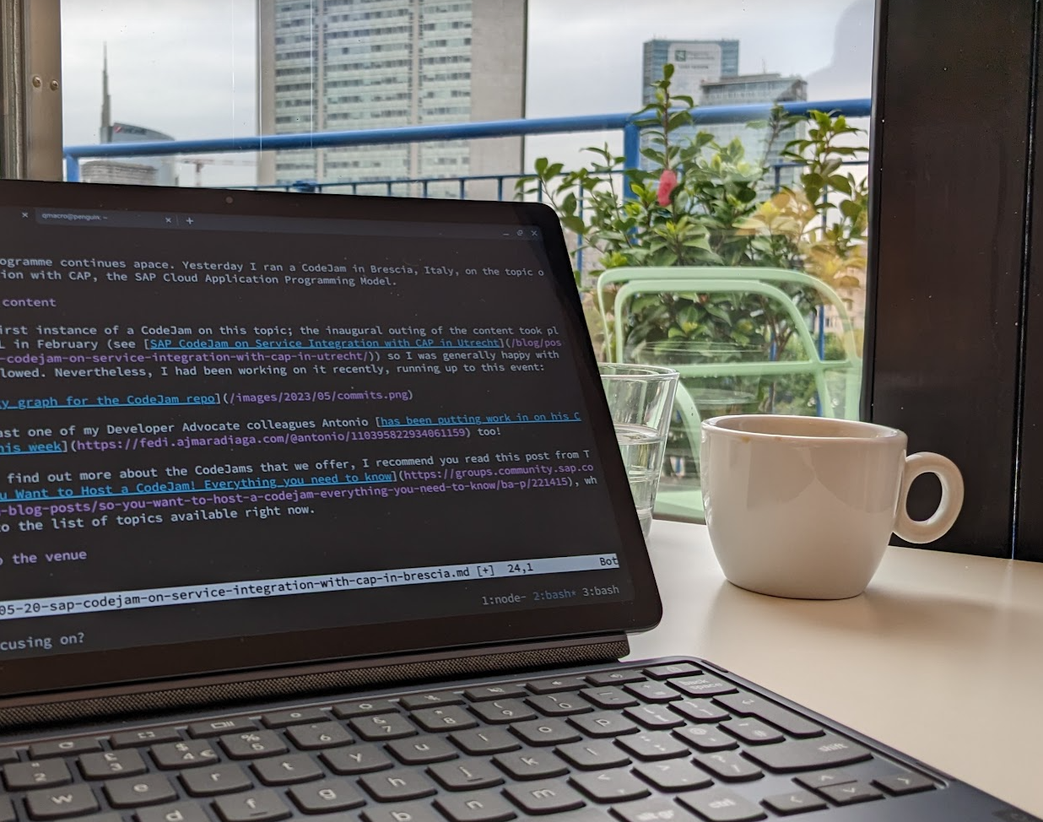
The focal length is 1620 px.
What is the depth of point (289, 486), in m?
0.600
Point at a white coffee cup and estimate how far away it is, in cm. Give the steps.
Pixel: (813, 500)
Edge pixels: (703, 500), (962, 502)
Size in the image = sqrt((962 - 703)^2 + (502 - 500)^2) = 259 px
Actual size: about 11.2 cm
Depth = focal length * actual size / size in the image = 1620 * 11.2 / 259 = 70.1 cm
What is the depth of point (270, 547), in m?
0.591
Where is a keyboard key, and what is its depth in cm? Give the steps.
Pixel: (808, 754)
Edge pixels: (749, 756), (867, 750)
Size in the image = sqrt((867 - 749)^2 + (756 - 750)^2) = 118 px
Actual size: about 4.1 cm
Depth = focal length * actual size / size in the image = 1620 * 4.1 / 118 = 56.3 cm
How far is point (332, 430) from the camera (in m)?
0.611
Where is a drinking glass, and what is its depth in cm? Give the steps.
Pixel: (640, 425)
Edge pixels: (635, 365), (648, 534)
Size in the image = sqrt((648 - 635)^2 + (534 - 365)^2) = 169 px
Actual size: about 7.9 cm
Depth = focal length * actual size / size in the image = 1620 * 7.9 / 169 = 75.7 cm
